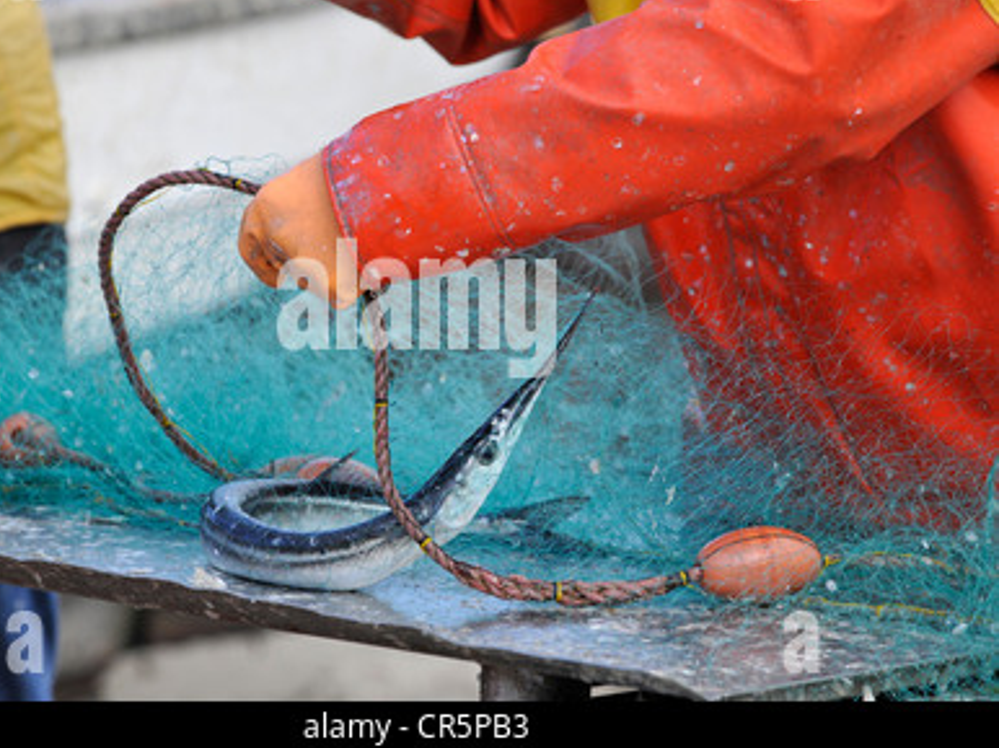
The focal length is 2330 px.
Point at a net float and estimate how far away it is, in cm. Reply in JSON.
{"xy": [757, 562], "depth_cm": 188.5}
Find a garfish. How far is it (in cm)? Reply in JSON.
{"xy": [361, 511], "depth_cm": 203.5}
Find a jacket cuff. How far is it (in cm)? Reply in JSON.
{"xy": [410, 192], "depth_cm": 185.4}
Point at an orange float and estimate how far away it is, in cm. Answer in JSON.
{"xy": [27, 441], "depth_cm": 230.7}
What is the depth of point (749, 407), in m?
2.000
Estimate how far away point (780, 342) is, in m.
2.005
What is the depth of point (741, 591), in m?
1.893
